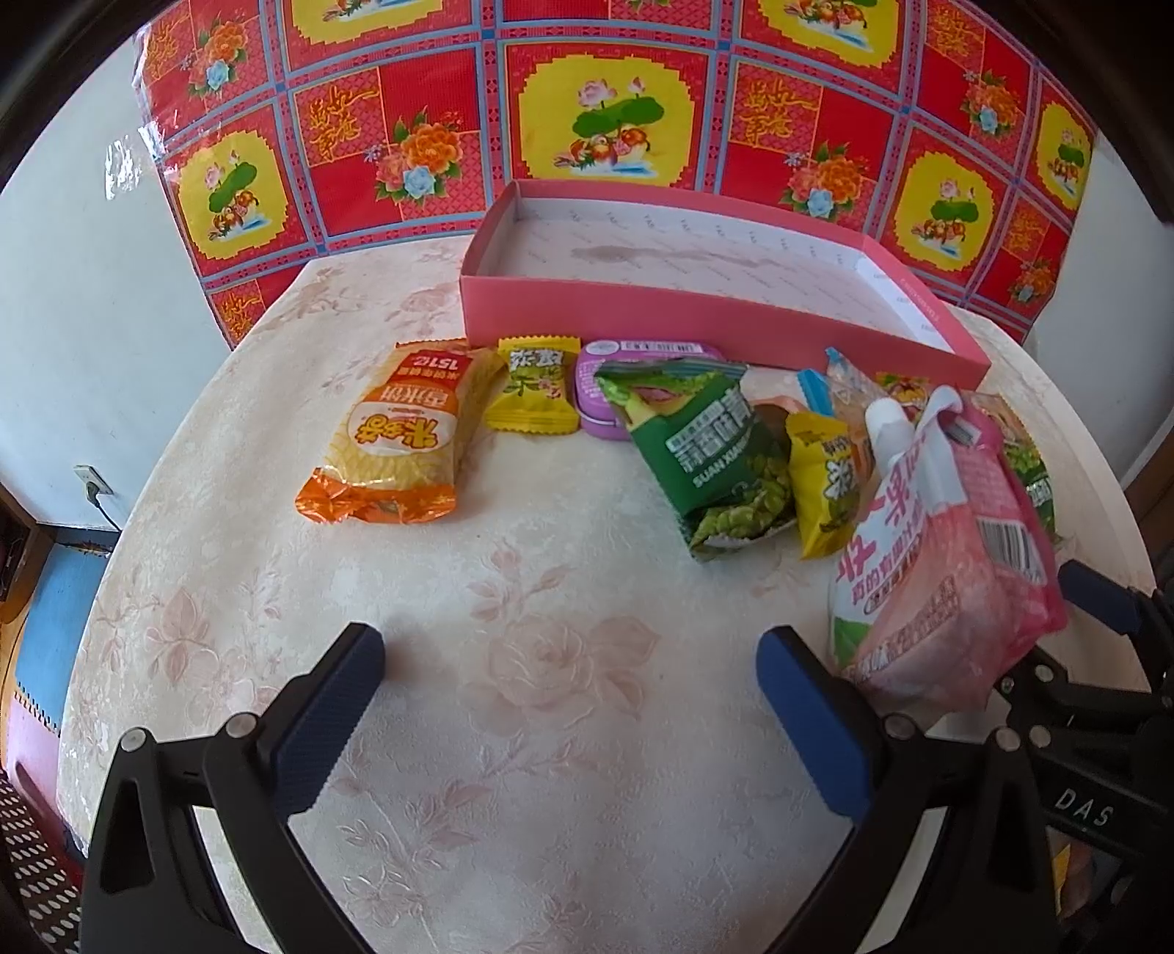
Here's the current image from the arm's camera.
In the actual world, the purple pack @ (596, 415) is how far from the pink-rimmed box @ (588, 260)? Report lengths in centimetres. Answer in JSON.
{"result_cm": 14.8}

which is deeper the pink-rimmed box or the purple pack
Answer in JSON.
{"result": "pink-rimmed box"}

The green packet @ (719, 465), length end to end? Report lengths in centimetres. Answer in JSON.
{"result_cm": 5.9}

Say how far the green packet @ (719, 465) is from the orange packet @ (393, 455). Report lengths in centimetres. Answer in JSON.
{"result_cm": 9.5}

